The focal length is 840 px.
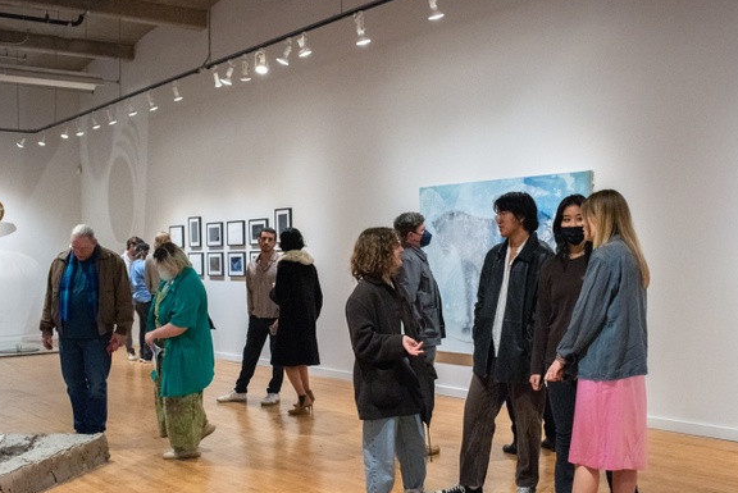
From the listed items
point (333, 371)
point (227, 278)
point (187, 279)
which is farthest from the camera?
point (227, 278)

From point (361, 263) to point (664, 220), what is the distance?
3.24m

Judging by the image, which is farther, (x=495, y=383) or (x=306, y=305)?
(x=306, y=305)

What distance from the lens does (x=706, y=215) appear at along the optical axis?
616 cm

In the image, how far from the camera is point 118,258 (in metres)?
6.23

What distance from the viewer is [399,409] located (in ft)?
13.3

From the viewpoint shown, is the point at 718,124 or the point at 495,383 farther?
the point at 718,124

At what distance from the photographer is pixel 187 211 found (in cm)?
1269

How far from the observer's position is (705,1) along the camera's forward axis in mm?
6169

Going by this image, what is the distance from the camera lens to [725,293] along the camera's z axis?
6.06m

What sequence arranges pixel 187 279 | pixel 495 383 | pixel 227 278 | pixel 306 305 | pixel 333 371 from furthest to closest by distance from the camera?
pixel 227 278 > pixel 333 371 > pixel 306 305 > pixel 187 279 > pixel 495 383

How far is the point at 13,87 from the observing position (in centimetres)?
1544

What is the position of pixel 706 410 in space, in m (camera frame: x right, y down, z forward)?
(2.51, 1.22, 6.15)

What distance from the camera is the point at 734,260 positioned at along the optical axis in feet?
19.7

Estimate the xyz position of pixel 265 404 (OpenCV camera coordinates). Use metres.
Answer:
(-0.96, 1.46, 7.76)

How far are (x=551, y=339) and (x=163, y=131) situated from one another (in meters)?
10.4

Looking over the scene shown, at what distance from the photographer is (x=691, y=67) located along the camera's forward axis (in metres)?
6.25

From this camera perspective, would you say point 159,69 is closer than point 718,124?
No

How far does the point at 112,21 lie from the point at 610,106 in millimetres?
8899

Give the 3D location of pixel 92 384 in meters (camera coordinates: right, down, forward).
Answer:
(-2.02, 1.02, 6.17)

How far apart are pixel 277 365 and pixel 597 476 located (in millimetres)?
4265

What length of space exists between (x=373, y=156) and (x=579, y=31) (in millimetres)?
2847

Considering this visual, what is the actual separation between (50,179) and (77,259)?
1031 centimetres
